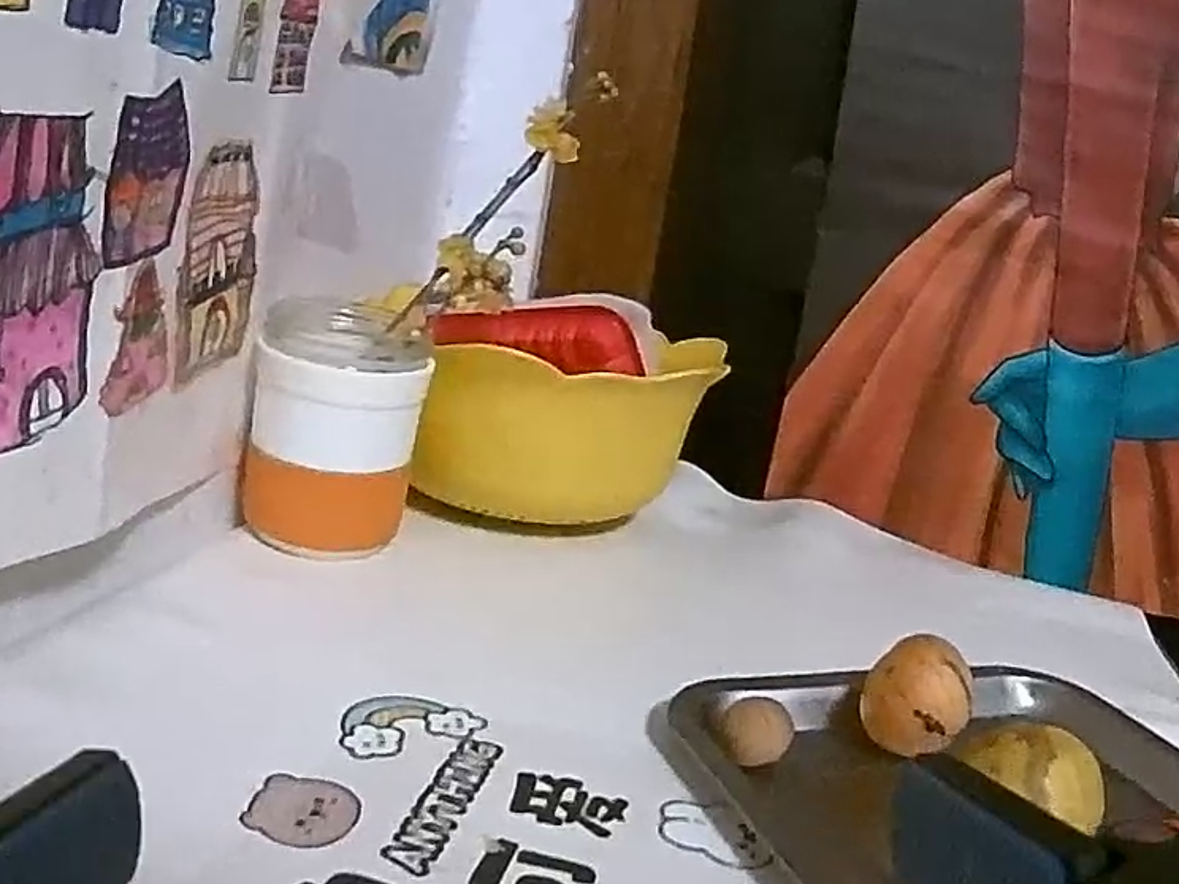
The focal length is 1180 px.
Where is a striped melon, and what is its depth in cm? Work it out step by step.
Location: (919, 691)
Edges: (871, 744), (961, 654)
Size in pixels = sqrt((961 - 871)**2 + (744 - 654)**2) = 127 px
Physical size ~ 4.8 cm
Distance = focal length * physical size / size in pixels = 1180 * 4.8 / 127 = 44.6 cm
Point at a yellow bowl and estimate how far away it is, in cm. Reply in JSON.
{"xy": [568, 436], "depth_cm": 58.5}
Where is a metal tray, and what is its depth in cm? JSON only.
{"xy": [807, 788], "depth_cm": 39.7}
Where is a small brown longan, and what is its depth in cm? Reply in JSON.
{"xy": [751, 731], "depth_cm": 40.3}
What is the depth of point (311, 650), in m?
0.444
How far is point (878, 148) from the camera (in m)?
0.907
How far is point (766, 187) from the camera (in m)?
0.936
